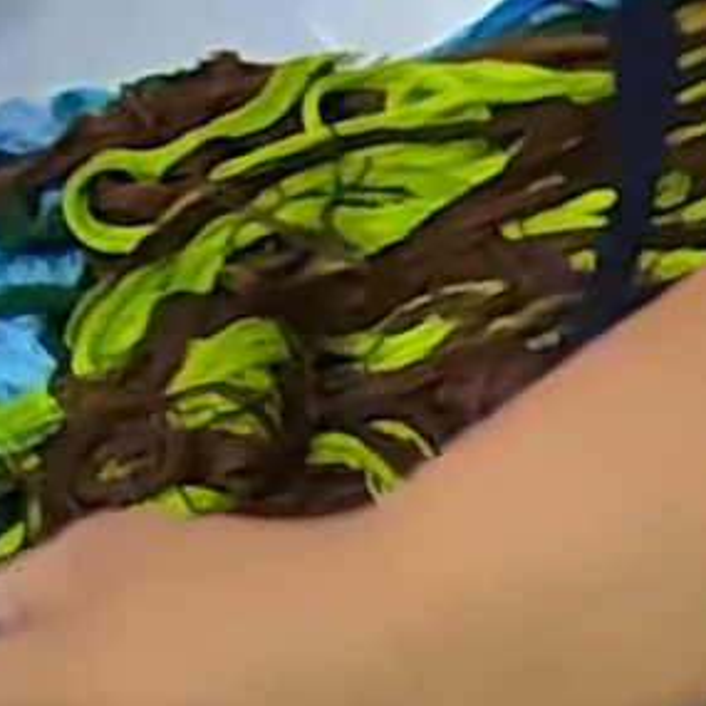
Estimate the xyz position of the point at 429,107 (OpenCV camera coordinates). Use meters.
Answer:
(0.028, -0.088, 0.600)

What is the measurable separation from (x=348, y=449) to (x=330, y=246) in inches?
3.83

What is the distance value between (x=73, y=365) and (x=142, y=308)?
29 millimetres

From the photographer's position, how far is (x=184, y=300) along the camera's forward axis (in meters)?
0.52

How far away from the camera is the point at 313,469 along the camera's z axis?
19.43 inches

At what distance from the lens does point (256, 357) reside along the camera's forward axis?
1.649 ft

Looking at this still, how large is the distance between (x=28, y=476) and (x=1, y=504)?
0.035 feet

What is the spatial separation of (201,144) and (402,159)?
71mm

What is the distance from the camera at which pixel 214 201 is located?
1.863 ft

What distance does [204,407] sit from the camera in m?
0.48

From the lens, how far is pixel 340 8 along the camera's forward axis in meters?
0.85

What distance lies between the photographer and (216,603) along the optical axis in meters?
0.32

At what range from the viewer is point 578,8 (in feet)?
2.22

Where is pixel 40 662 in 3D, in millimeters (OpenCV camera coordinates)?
(-63, 62, 335)

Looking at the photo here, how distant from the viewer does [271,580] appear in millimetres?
323

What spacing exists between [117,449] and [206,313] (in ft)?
0.20

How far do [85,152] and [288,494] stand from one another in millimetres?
187

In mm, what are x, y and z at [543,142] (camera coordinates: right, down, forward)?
(68, -75, 594)
